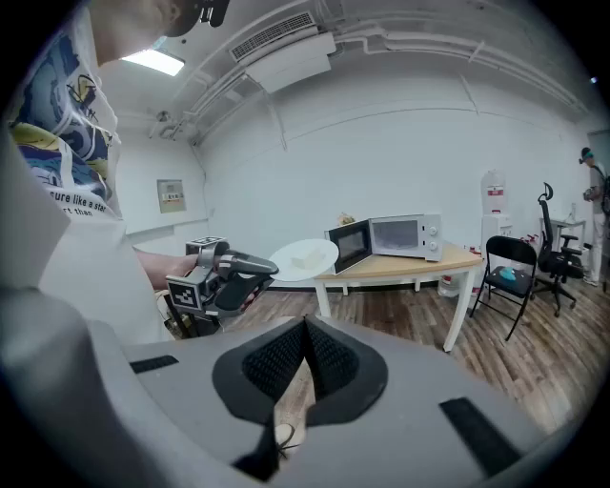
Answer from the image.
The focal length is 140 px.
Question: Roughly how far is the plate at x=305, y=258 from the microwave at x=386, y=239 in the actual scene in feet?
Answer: That's roughly 2.4 feet.

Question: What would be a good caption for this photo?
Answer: Holding a plate near an open microwave

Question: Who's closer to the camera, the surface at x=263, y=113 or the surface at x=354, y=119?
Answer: The surface at x=354, y=119.

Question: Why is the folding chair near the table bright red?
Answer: The folding chair near the table is actually black, not red.

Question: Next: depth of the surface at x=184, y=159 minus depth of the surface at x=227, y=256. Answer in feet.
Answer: 5.6 feet behind.

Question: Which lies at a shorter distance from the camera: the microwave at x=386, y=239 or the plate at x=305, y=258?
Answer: That would be the plate.

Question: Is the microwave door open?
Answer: Yes, the microwave door is standing open.

